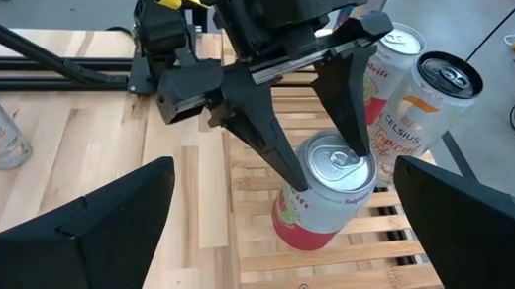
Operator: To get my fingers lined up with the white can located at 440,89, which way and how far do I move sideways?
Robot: Right by 0.133 m.
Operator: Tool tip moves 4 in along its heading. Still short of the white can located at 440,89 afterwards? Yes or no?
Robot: Yes.
